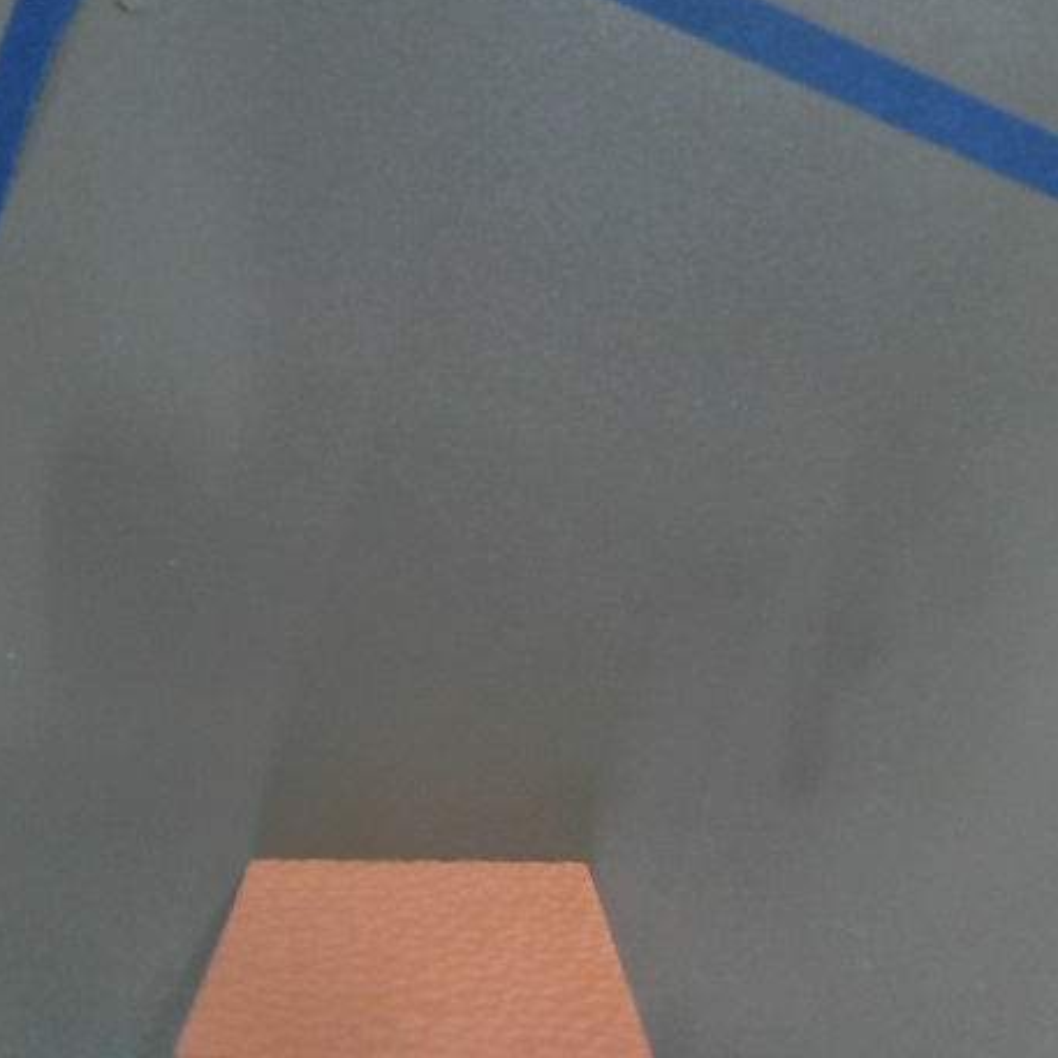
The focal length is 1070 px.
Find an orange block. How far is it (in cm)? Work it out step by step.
Location: (410, 966)
Opposite edges: (214, 958), (616, 958)
Size in pixels = 616 - 214 = 402 px
True size ≈ 5.9 cm
Depth = focal length * true size / size in pixels = 1070 * 5.9 / 402 = 15.7 cm
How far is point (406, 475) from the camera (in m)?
0.185
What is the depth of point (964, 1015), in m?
0.202
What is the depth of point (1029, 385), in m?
0.190
